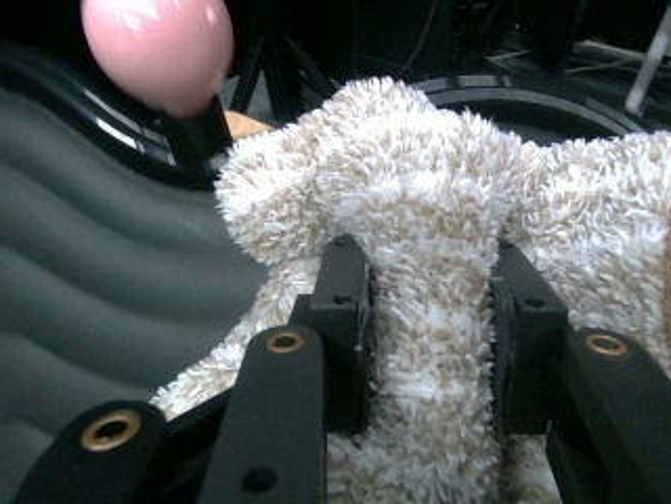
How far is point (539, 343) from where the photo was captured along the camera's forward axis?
0.076 meters

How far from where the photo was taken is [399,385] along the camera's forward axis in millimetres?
86

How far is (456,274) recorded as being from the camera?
9.0 cm

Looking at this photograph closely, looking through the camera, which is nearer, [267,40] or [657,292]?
[657,292]

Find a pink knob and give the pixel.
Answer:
[158,49]

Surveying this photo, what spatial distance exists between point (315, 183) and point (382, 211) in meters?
0.021

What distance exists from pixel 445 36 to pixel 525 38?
0.546 metres

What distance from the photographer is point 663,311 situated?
90 millimetres

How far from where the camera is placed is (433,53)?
1368mm

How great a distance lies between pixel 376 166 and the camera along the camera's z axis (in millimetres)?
98

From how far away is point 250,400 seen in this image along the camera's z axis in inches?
2.42

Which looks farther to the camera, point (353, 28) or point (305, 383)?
point (353, 28)

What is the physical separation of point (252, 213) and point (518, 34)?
1.980 metres

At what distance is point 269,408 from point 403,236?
1.85 inches

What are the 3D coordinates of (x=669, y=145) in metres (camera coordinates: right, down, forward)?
(0.078, -0.025, 0.100)

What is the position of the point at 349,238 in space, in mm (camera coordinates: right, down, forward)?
(3, -3, 104)

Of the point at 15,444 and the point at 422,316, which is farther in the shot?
the point at 15,444

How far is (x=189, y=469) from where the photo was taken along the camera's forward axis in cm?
6.5
